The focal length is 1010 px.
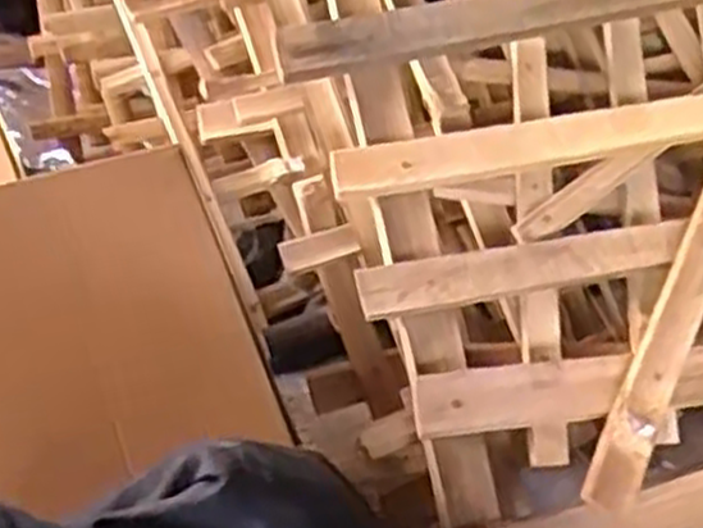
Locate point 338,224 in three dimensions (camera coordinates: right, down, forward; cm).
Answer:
(-0.9, -2.9, 73.5)

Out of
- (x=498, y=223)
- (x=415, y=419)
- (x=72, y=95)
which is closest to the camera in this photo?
(x=415, y=419)

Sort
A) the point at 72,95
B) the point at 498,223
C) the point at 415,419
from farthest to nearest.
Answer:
the point at 72,95
the point at 498,223
the point at 415,419

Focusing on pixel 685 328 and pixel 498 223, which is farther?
pixel 498 223

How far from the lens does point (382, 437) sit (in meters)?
0.643

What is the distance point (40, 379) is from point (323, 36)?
0.287 metres

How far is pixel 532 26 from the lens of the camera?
27.99 inches

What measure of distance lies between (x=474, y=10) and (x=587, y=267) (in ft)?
0.660

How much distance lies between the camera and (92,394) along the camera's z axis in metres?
0.660

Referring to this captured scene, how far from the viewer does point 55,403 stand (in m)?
0.659

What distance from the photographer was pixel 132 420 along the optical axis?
66.7 cm

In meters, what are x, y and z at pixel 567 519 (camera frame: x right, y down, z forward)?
(0.129, 0.151, 0.599)

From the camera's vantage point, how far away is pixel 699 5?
2.472 feet

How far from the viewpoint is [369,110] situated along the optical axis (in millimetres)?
679

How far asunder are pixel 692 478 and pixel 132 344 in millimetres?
363

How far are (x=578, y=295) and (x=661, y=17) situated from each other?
8.86 inches

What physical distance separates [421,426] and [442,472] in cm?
3.3

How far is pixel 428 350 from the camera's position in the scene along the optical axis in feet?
2.108

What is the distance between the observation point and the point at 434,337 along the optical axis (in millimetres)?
644

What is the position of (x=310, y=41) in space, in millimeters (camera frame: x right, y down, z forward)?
(-28, -151, 682)

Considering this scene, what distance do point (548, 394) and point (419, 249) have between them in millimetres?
124

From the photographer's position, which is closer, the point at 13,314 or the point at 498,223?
the point at 13,314
